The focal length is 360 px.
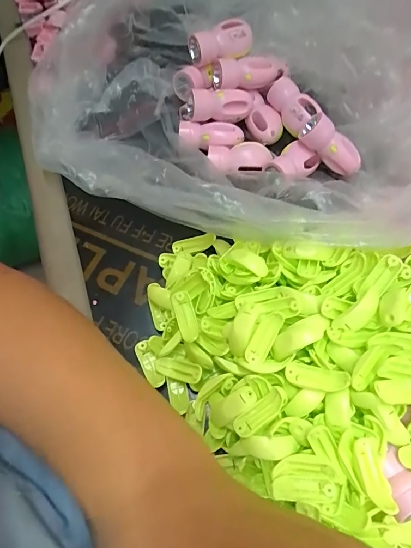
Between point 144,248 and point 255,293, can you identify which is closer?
point 255,293

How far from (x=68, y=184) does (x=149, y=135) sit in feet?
0.324

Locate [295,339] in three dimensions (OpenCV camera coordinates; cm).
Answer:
(6.3, 4.6, 25.4)

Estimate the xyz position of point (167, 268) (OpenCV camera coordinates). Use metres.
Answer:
(-0.035, -0.005, 0.328)

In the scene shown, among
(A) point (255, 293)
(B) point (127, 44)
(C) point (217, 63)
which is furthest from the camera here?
(B) point (127, 44)

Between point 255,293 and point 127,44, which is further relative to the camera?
point 127,44

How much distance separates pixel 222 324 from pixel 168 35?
1.112ft

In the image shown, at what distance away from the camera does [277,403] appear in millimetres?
250

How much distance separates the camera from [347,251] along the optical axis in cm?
28.4

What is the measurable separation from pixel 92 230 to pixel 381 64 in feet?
1.032

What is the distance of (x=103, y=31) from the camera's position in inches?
15.39

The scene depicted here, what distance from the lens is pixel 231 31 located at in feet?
1.179

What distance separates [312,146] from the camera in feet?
1.133

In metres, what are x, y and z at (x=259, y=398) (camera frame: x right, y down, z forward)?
(0.039, 0.090, 0.259)

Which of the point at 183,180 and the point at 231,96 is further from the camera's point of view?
the point at 231,96

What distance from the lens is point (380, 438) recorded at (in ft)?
0.787

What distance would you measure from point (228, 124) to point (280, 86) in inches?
2.69

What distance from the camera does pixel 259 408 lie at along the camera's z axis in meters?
0.257

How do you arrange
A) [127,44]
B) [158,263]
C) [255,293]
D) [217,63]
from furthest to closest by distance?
[127,44] > [217,63] > [158,263] > [255,293]

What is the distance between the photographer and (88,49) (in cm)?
39.7

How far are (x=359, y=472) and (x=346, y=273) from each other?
0.137 metres

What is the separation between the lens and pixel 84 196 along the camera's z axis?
0.371 meters

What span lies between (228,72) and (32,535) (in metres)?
0.424
